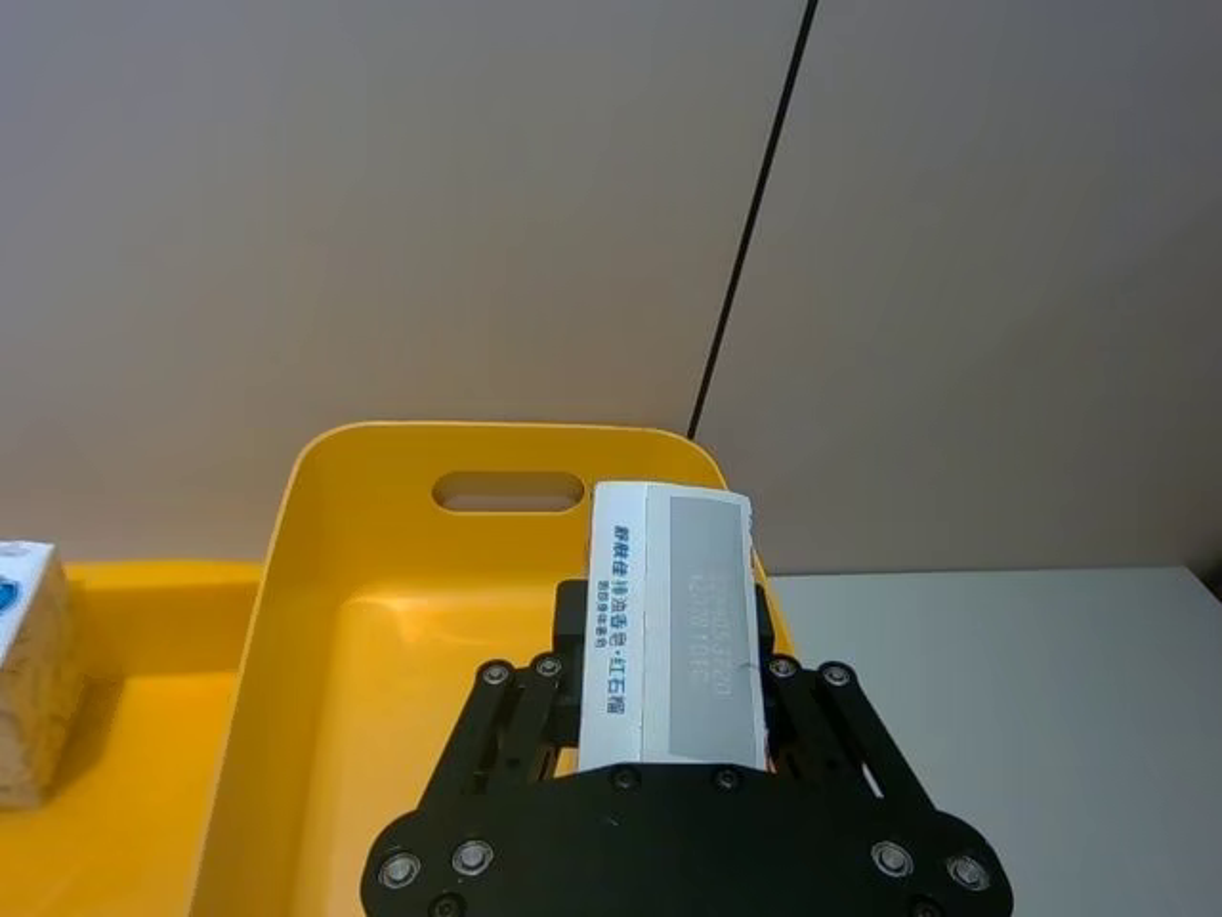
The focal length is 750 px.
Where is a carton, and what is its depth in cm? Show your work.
Pixel: (669, 554)
Opposite edges: (585, 626), (757, 626)
Size in the image = 757 − 585 = 172 px
Actual size ≈ 3.3 cm
Depth = focal length × actual size / size in the image = 750 × 3.3 / 172 = 14.4 cm
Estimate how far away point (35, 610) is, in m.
0.284
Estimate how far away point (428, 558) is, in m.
0.419
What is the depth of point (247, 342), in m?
0.326
